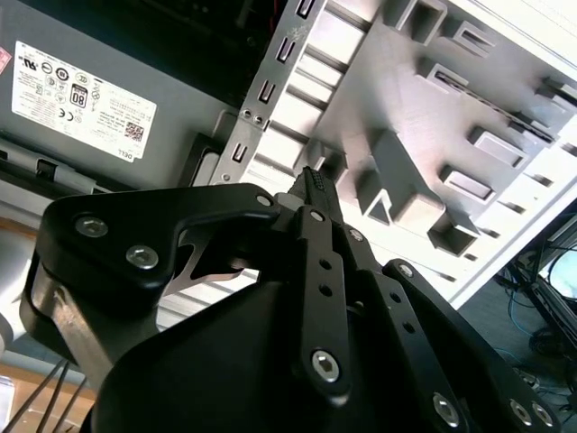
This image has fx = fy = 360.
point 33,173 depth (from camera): 22 centimetres.
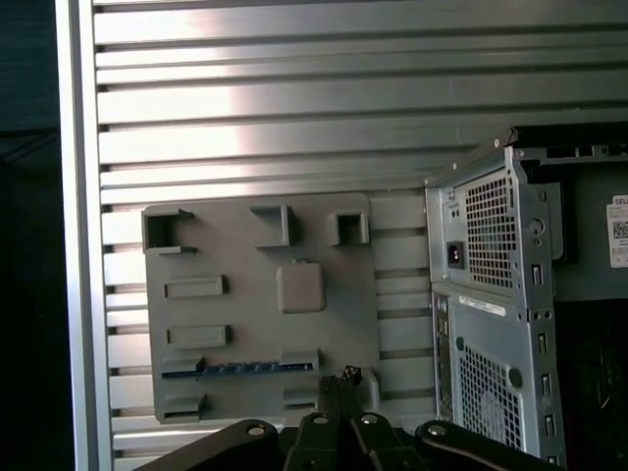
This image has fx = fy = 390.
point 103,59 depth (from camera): 38 centimetres.
